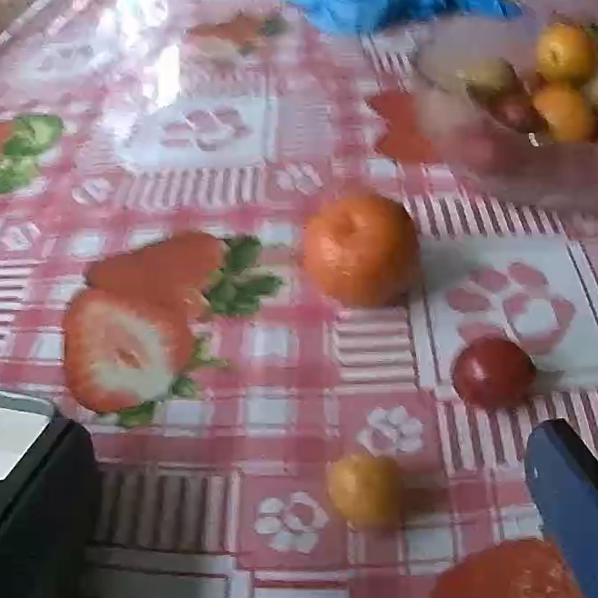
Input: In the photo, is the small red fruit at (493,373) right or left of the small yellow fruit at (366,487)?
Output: Right
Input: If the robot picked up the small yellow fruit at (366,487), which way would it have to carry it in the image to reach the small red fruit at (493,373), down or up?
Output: Up
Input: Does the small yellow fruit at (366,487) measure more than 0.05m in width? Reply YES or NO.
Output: NO
